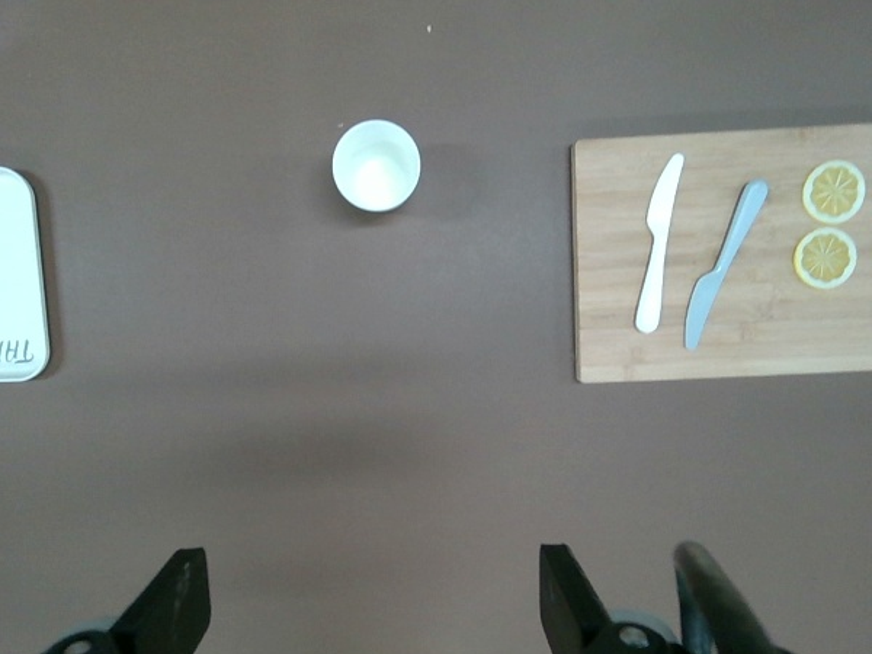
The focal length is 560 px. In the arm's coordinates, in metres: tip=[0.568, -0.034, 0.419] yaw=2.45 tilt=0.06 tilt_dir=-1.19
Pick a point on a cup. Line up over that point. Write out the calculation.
Cup: pixel (375, 157)
Where the gripper would land: (417, 371)
Offset right in the picture ≈ -0.037 m
Offset up in the picture ≈ 0.207 m
Picture right, in the arm's axes = (cos(yaw), sin(yaw)) = (cos(2.45), sin(2.45)) = (-0.770, 0.638)
Picture up, in the arm's axes = (-sin(yaw), cos(yaw)) = (-0.638, -0.770)
Move = offset right × picture right + offset up × picture up = -0.037 × (-0.770, 0.638) + 0.207 × (-0.638, -0.770) = (-0.104, -0.183) m
New position = tip + move = (0.568, -0.034) + (-0.104, -0.183) = (0.464, -0.217) m
Distance to move = √((-0.104)² + (-0.183)²) = 0.210 m
Lined up already (within 0.02 m)? 0.210 ≥ 0.02, so no
